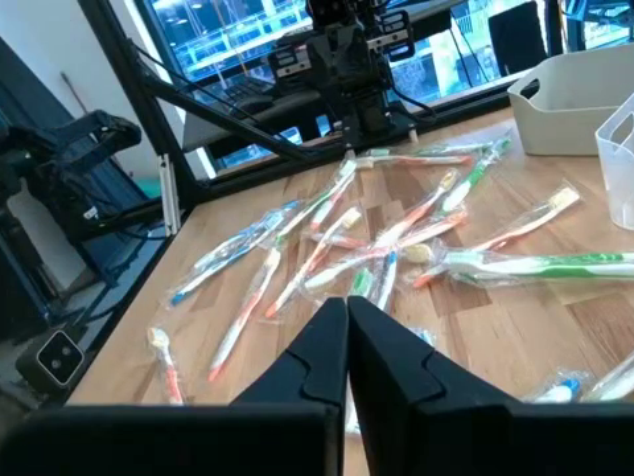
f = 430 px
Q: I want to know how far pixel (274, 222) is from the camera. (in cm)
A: 59.2 cm
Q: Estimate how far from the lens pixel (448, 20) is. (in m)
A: 1.116 m
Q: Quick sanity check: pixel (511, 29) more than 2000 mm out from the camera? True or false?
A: true
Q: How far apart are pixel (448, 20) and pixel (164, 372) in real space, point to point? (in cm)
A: 111.2 cm
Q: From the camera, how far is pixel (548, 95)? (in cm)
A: 56.9 cm
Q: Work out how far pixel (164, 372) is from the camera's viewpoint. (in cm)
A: 39.4 cm
